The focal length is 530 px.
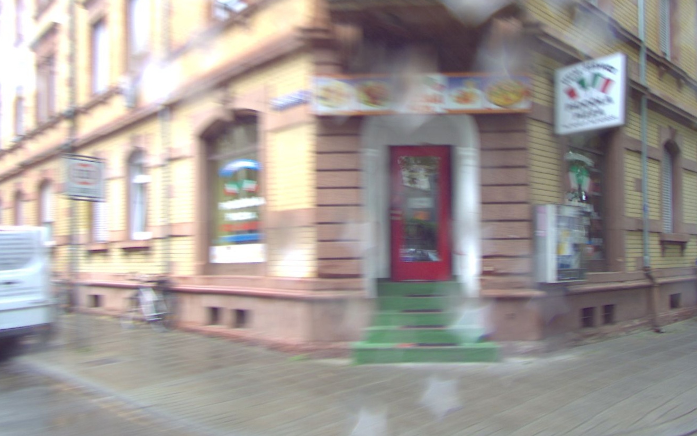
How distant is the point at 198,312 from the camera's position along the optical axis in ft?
29.9

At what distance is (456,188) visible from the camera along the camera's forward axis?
804 cm

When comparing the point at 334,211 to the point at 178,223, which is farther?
the point at 178,223

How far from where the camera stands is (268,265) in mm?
7815

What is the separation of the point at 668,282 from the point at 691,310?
4.37 feet

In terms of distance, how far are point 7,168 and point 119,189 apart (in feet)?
28.1

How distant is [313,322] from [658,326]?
6.60m

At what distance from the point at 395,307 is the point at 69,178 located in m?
5.36

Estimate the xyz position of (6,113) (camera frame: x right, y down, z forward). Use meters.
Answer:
(-11.95, -3.49, 18.42)

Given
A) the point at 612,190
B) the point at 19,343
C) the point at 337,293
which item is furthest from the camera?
the point at 612,190

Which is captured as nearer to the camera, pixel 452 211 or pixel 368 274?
pixel 368 274

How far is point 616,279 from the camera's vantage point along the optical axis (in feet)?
28.3

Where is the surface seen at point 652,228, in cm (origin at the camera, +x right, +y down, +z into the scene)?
(582, 20, 1014)

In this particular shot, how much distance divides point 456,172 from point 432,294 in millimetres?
1874

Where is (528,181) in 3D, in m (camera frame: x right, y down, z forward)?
(2.39, -0.46, 7.05)

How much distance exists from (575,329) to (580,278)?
0.75 meters

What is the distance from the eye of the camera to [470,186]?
24.0 feet

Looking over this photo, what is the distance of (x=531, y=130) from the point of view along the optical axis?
23.6 feet

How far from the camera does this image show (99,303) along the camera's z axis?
490 inches

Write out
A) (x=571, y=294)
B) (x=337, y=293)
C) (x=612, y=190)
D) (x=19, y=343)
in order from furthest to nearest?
(x=612, y=190)
(x=19, y=343)
(x=571, y=294)
(x=337, y=293)

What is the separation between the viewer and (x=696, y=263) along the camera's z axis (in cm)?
1167

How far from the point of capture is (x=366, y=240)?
7177 mm

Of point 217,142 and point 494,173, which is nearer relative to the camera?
point 494,173
